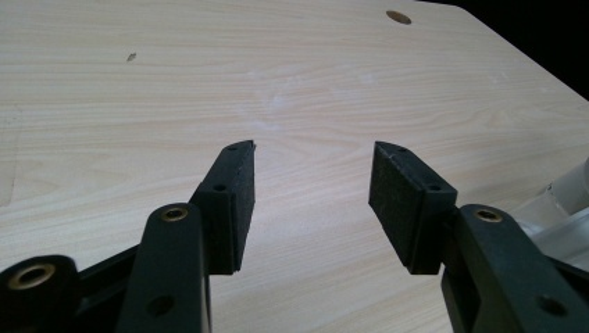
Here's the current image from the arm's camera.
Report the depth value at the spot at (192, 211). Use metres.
0.074 m
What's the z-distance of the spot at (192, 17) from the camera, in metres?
0.362 m
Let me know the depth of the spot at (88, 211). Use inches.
7.4 in
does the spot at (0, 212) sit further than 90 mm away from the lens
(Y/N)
Y
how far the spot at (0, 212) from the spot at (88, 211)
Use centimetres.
4.4 cm
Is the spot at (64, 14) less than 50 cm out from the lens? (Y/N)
Y
